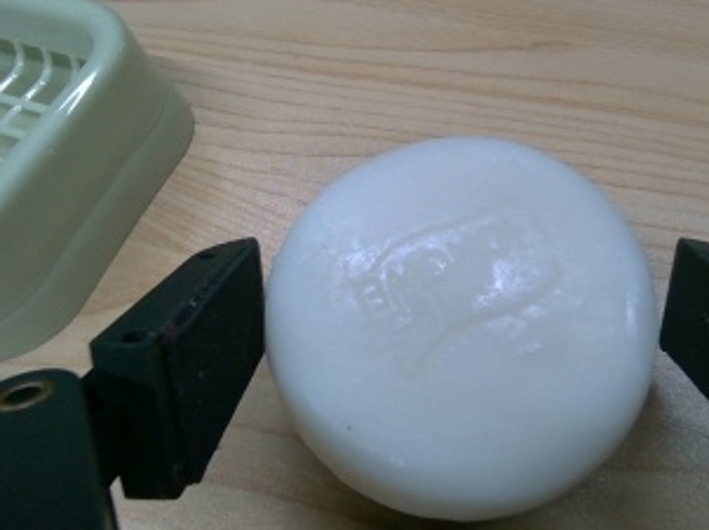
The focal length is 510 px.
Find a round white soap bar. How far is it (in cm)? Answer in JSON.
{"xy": [461, 310], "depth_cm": 7.7}
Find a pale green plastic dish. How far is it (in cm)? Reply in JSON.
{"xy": [62, 125], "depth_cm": 10.7}
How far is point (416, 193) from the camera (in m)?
0.088
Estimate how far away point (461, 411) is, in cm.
7.1
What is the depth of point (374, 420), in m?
0.072
